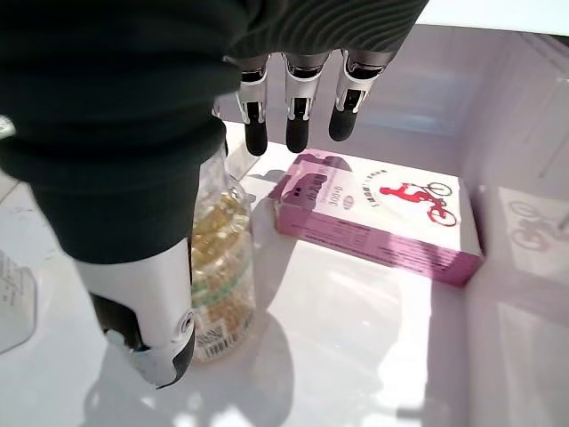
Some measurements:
Measured in 3D, the distance from pixel (26, 54) to pixel (21, 161) is sixteen millimetres.
Pixel (101, 69) and pixel (63, 173) sit about seventeen millimetres from each other.
In this image, the depth of pixel (26, 54) is roughly thirty-seven millimetres.
The camera is separated from pixel (101, 69) by thirty-nine millimetres.
The image puts pixel (63, 173) at a depth of forty-three millimetres.
